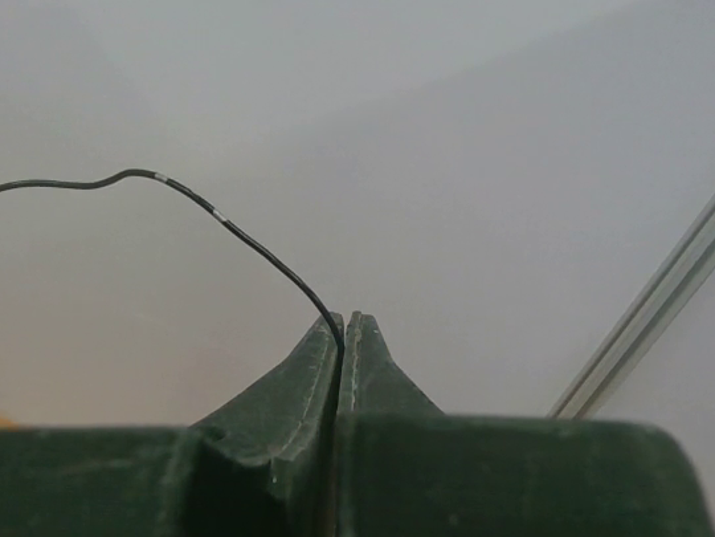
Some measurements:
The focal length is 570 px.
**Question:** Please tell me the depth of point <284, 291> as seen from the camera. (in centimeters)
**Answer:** Depth: 63.4 cm.

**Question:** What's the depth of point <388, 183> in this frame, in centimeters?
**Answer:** It's about 57.1 cm away.

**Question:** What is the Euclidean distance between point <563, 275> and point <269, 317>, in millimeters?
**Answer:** Just about 327 mm.

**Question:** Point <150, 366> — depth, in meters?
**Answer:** Looks like 0.694 m.

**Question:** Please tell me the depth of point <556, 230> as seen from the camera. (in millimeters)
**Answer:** 579 mm, roughly.

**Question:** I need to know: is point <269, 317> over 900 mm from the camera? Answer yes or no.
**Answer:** No.

